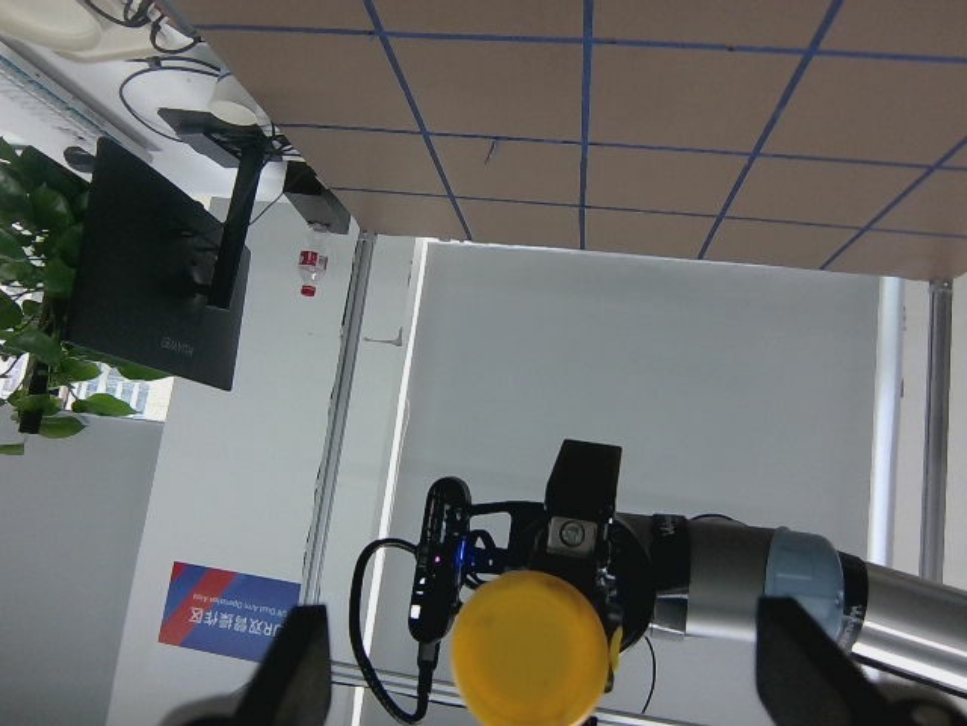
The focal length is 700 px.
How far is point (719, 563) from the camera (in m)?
0.457
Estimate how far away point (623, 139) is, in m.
1.005
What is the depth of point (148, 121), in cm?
131.8
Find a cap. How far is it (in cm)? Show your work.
Pixel: (531, 642)
Edge pixels: (451, 648), (609, 648)
Apparent span = 609 - 451 = 158 px
True span ≈ 6.3 cm
Distance from the camera = focal length × true span / apparent span = 700 × 6.3 / 158 = 27.9 cm
